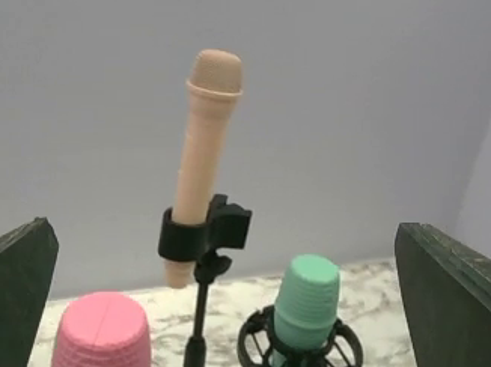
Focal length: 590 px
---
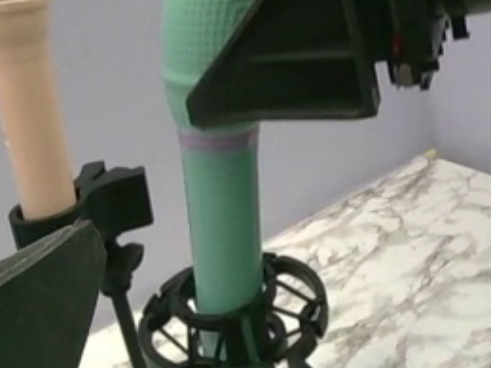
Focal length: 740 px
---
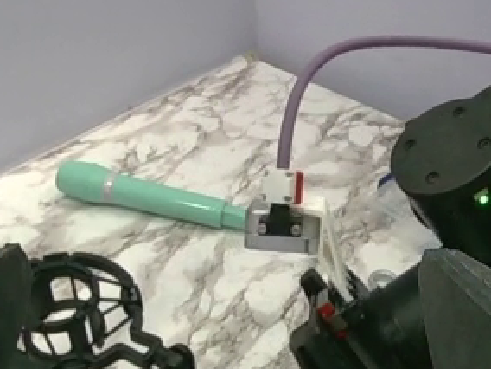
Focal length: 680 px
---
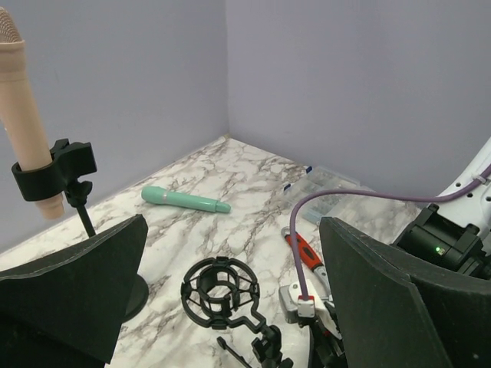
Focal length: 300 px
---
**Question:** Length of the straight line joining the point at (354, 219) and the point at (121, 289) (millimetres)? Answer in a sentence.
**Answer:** Going straight from the point at (354, 219) to the point at (121, 289) covers 715 mm.

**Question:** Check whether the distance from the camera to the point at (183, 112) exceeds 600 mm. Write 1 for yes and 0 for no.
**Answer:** 1

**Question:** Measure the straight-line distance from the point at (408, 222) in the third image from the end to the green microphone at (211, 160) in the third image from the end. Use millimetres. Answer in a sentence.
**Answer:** The Euclidean distance from the point at (408, 222) in the third image from the end to the green microphone at (211, 160) in the third image from the end measures 724 mm.

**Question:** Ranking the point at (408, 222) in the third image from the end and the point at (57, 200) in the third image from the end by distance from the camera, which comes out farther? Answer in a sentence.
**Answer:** Between the point at (408, 222) in the third image from the end and the point at (57, 200) in the third image from the end, the one lying at greater depth is the point at (408, 222) in the third image from the end.

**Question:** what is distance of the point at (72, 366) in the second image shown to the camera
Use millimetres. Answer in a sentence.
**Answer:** The z-distance from the camera to the point at (72, 366) in the second image shown is 145 mm.

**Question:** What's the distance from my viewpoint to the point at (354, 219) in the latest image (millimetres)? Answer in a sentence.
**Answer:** The point at (354, 219) in the latest image sits 758 mm from the camera.

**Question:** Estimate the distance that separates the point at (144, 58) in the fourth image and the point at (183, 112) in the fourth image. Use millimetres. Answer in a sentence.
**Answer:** A string stretched from the point at (144, 58) in the fourth image to the point at (183, 112) in the fourth image would measure 209 mm.

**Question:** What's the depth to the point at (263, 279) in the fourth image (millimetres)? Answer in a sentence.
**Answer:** The distance from the camera to the point at (263, 279) in the fourth image is 606 mm.

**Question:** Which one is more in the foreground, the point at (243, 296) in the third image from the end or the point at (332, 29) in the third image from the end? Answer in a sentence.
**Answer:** Of the point at (332, 29) in the third image from the end and the point at (243, 296) in the third image from the end, the one nearer the lens is the point at (332, 29) in the third image from the end.

